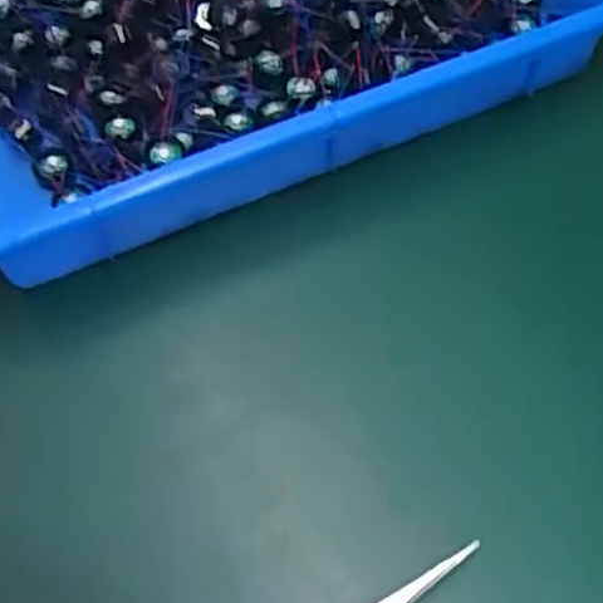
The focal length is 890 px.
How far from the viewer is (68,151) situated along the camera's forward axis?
18.81 inches

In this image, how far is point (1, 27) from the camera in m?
0.509

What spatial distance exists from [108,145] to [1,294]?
0.093 m

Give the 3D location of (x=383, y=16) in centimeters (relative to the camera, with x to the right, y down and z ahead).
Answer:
(4.7, -16.1, 49.2)

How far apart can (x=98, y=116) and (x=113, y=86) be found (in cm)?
2.1

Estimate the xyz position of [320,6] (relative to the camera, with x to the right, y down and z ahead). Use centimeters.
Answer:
(1.1, -16.4, 48.7)

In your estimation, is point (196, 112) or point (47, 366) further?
point (196, 112)

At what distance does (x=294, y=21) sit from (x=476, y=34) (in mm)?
102

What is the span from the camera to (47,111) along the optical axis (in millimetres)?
486

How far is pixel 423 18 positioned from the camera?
492mm

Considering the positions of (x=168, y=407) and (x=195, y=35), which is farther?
(x=195, y=35)

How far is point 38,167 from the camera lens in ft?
1.579

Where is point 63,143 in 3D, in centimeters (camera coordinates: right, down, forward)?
(-12.7, -8.5, 48.0)

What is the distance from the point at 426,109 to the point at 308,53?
0.276 feet

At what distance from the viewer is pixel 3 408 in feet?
1.398

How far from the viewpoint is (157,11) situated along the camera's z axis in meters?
0.505

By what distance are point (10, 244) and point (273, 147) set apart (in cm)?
12.7

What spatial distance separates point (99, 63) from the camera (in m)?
0.493

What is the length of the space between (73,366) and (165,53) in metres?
0.179

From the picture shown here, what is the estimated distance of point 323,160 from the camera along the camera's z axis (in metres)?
0.448

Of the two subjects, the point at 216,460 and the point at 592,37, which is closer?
the point at 216,460
